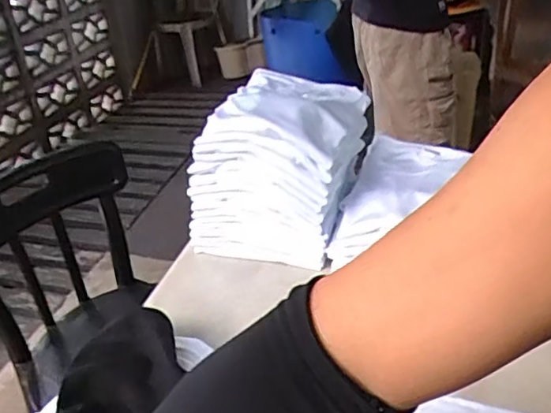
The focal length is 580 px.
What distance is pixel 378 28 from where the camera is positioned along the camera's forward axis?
5.786ft

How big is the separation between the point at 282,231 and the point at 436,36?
1200mm

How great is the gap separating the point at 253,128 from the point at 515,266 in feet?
1.788

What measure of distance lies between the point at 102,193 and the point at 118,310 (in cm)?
26.6

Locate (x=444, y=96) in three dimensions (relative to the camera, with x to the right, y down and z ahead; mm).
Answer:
(553, -362, 1899)

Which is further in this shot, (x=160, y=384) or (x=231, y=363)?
(x=160, y=384)

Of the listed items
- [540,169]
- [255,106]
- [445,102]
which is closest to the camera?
[540,169]

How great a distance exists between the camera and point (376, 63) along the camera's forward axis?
185.1 centimetres

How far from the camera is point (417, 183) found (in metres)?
0.837

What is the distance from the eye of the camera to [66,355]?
3.782 feet

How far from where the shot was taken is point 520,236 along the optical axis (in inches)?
9.50

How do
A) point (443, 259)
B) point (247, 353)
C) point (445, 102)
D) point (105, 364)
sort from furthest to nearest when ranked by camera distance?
point (445, 102), point (105, 364), point (247, 353), point (443, 259)

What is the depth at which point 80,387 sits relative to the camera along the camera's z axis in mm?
615

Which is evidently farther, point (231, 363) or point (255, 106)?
point (255, 106)

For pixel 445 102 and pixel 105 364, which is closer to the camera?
pixel 105 364

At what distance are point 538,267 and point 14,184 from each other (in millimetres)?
1071

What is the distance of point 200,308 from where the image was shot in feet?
2.608

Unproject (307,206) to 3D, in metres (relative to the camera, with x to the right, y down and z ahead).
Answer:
(0.044, 0.001, 0.789)

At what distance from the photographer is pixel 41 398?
3.580 feet

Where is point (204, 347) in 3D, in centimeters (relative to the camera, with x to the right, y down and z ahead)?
(-8.7, 17.2, 70.2)

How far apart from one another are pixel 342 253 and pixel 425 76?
1.173 meters

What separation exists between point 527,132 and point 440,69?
169.2 cm

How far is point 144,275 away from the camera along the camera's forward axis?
7.792 feet
